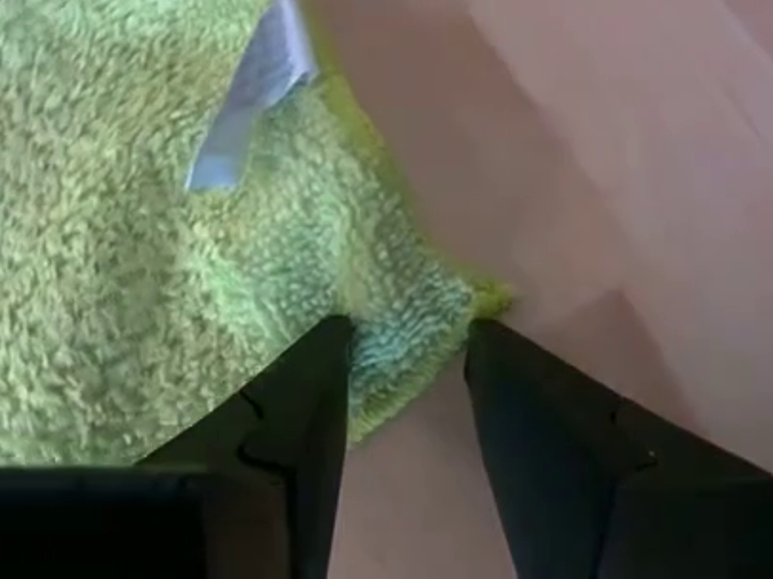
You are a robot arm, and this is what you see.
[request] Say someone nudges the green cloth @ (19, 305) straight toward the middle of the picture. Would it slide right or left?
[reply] right
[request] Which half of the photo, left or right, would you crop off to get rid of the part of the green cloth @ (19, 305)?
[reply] left
